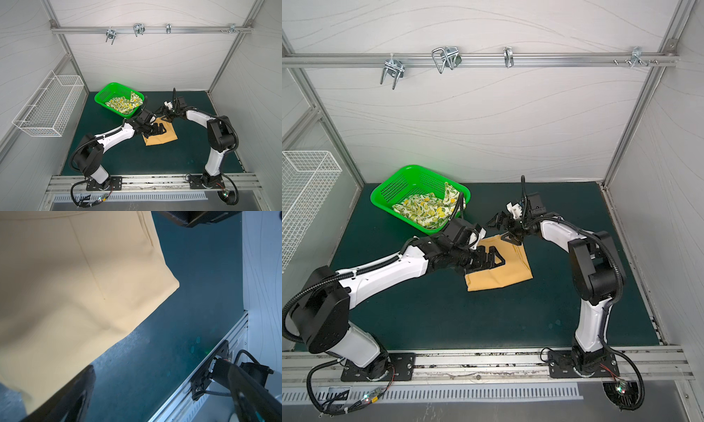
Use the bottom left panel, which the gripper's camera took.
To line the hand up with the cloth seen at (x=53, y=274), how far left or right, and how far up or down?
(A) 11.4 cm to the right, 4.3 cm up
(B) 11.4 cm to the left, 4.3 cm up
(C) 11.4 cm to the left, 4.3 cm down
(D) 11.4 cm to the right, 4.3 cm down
B
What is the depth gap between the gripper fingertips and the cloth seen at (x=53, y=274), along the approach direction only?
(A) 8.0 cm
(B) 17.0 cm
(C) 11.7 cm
A
